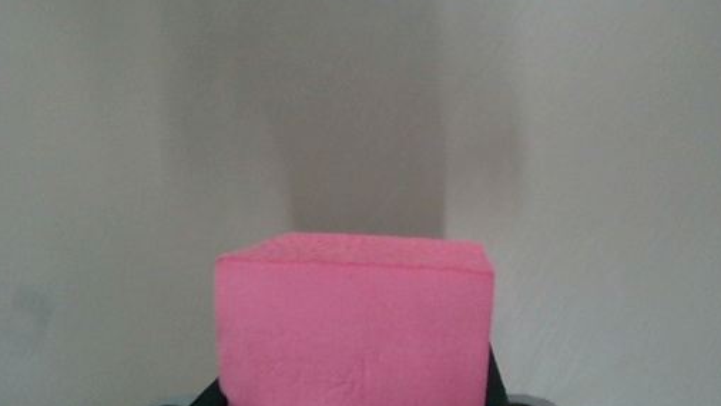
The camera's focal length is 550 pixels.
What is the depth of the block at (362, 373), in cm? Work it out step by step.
Real size: about 5.7 cm
Opposite edges: (220, 373), (486, 373)
Apparent size = 486 - 220 = 266 px
Distance from the camera = focal length * real size / apparent size = 550 * 5.7 / 266 = 11.8 cm
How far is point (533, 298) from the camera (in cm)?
22.7
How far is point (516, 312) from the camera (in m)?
0.228
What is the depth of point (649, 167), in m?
0.219
